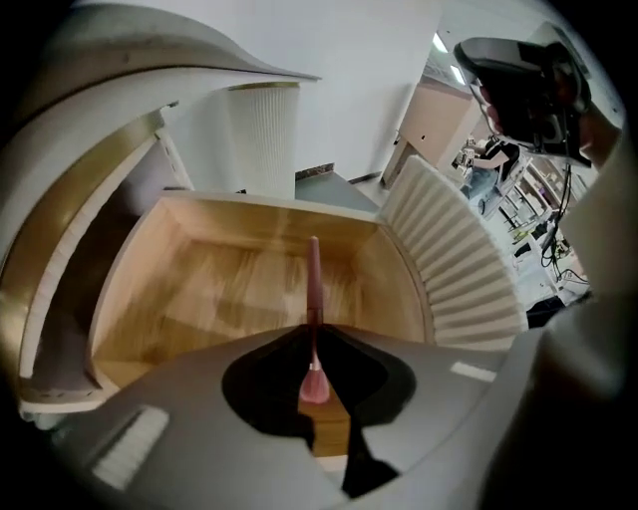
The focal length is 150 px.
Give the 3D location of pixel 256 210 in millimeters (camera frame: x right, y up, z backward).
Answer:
(-67, 48, -157)

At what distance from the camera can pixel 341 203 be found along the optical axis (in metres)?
1.176

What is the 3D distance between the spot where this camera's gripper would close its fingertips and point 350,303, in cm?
10.7

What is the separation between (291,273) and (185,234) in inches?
7.24

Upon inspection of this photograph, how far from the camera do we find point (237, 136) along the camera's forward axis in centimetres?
49.6

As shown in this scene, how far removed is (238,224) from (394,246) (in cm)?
18.6

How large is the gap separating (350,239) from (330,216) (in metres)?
0.045

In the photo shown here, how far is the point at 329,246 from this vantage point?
0.203m

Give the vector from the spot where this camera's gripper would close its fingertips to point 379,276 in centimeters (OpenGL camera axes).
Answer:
(6.7, 2.5, -6.3)

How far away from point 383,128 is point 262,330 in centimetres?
193.2

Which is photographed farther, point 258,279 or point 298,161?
point 298,161

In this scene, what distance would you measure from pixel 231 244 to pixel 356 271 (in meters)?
0.198

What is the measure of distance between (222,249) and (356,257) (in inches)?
8.21

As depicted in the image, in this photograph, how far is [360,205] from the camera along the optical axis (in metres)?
1.191

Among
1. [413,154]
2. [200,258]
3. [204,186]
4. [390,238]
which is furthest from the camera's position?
[413,154]

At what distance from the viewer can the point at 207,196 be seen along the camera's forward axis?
5.77 inches

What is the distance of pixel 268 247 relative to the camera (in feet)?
0.714

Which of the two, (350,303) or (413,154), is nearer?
(350,303)

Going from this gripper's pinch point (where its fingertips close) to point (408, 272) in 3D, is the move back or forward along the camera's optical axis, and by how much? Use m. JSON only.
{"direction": "forward", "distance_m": 0.021}

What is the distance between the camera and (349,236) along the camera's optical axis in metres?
0.181

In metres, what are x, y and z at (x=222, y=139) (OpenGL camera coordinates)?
(-0.499, 0.601, -0.603)

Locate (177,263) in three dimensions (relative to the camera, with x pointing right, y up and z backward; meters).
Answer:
(-0.220, -0.016, -0.187)

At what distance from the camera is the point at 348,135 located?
1.105 m

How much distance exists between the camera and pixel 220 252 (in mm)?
216

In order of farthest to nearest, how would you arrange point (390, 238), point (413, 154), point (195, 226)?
point (413, 154) → point (195, 226) → point (390, 238)

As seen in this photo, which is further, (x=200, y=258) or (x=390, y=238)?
(x=200, y=258)

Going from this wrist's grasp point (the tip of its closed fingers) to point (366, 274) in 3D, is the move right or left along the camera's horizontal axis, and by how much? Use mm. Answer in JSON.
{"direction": "right", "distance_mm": 59}
